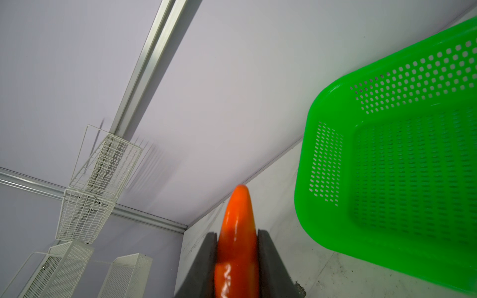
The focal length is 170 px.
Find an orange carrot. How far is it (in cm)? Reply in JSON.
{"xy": [236, 274], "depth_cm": 6.8}
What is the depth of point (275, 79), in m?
0.367
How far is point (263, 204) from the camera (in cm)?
45.4
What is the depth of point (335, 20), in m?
0.303
